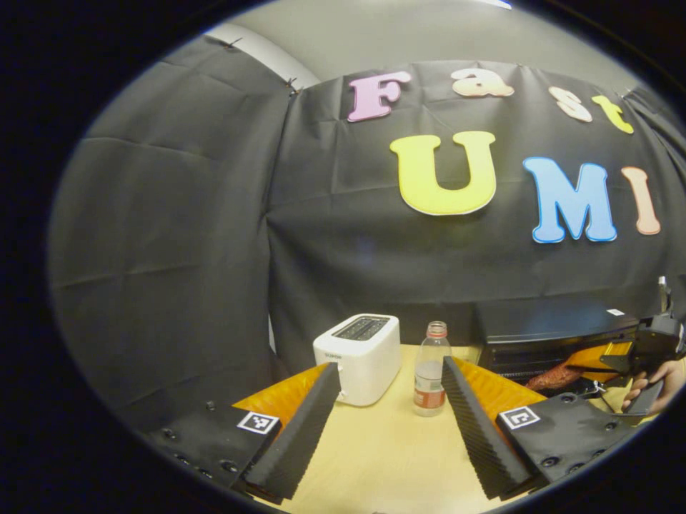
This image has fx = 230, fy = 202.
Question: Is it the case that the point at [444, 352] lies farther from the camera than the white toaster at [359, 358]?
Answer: no

